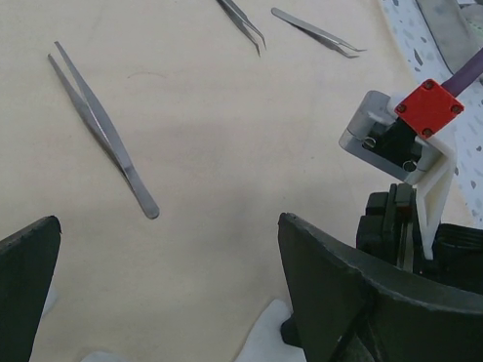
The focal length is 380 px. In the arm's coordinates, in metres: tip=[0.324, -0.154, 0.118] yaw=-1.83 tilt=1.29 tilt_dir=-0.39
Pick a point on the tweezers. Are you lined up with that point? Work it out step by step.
Tweezers: at (90, 109)
Spot straight below the gripper: (109, 261)
Error right in the picture ≈ -0.023 m
Error up in the picture ≈ 0.101 m
Picture right, in the arm's axes = (cos(yaw), sin(yaw)) = (cos(-1.83), sin(-1.83)) = (-0.256, -0.967)
Picture up, in the arm's axes = (-sin(yaw), cos(yaw)) = (0.967, -0.256)
Move = error right × picture right + error up × picture up = -0.023 × (-0.256, -0.967) + 0.101 × (0.967, -0.256) = (0.104, -0.004) m
Goal = tip + move = (0.324, -0.154) + (0.104, -0.004) = (0.428, -0.158) m
Distance to move = √(0.104² + (-0.004)²) = 0.104 m
Lined up (within 0.02 m)? 0.104 ≥ 0.02, so no
